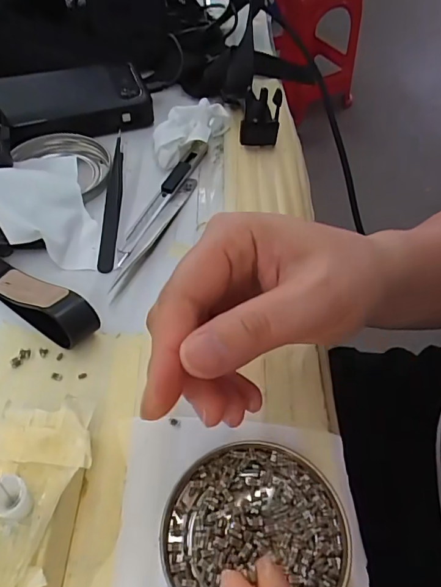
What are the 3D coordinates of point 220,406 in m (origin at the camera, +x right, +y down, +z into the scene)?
(0.000, 0.041, 0.168)

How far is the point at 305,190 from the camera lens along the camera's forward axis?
0.355 meters

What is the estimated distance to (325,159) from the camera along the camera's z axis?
582mm

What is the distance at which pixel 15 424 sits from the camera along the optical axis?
0.651 feet

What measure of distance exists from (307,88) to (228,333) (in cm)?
39.0

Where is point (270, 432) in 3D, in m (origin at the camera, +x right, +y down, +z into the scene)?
(0.026, 0.071, 0.234)

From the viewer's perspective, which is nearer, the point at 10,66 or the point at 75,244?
the point at 75,244

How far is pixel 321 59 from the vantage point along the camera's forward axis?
80.05 inches

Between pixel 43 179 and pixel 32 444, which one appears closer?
pixel 32 444

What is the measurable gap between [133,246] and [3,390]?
11.8 centimetres

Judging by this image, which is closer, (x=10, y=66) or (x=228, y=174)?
(x=228, y=174)

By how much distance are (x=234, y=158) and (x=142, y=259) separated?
12.0cm

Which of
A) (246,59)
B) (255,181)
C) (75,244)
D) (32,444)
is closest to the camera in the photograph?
(32,444)

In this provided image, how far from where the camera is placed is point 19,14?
442 millimetres

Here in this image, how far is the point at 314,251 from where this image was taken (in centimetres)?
18.2

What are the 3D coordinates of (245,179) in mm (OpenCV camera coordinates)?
(19, -87, 349)

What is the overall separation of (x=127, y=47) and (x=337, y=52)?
1.900 metres

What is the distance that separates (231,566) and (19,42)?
0.491m

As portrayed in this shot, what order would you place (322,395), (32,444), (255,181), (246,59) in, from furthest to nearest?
(246,59) > (255,181) > (322,395) > (32,444)

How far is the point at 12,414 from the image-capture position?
0.202m

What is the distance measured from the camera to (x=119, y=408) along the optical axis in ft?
0.781

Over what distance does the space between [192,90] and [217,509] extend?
354 millimetres

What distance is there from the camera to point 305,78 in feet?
1.512
